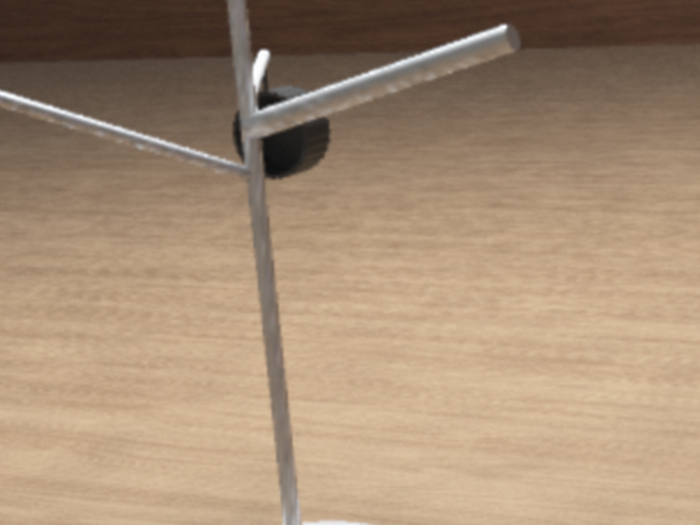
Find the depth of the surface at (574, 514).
Approximately 0.87m.
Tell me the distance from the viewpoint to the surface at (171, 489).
I'd estimate 0.99m.
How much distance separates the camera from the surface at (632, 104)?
Maybe 2.42m.
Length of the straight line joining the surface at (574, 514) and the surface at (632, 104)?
Roughly 1.61m in a straight line.
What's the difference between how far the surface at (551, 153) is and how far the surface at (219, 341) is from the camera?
Just about 0.74m.
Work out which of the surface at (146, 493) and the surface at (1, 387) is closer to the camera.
The surface at (146, 493), by the look of it.
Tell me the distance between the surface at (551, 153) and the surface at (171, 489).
I'd say 1.14m.
